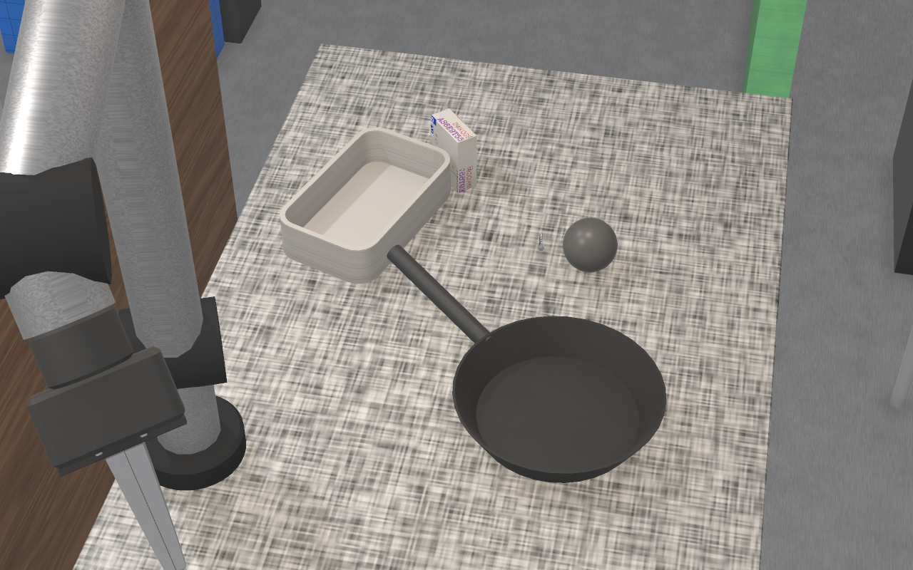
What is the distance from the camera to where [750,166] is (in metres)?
2.056

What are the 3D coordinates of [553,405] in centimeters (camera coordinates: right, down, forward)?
(11.1, 13.9, 173.1)

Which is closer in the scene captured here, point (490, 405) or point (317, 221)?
point (490, 405)

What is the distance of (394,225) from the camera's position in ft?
6.189

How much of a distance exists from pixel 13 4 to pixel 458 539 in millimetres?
2307

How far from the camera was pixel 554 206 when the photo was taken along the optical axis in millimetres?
1995

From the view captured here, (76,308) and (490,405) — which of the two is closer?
(76,308)

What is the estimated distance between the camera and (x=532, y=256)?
75.73 inches

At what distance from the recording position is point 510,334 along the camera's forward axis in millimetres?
1771

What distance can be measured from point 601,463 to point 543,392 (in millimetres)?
123

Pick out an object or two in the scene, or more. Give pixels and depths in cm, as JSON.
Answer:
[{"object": "box", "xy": [456, 147], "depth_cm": 196.4}, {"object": "ball", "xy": [590, 244], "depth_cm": 185.3}]

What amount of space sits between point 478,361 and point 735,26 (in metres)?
2.129

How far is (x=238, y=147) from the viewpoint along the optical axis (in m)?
3.301

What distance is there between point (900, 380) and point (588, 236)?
1078mm

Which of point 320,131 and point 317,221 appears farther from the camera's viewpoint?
point 320,131

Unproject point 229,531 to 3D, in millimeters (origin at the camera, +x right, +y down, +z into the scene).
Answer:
(-242, 263, 1605)

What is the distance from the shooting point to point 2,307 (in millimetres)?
1723

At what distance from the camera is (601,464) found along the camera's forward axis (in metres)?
1.667
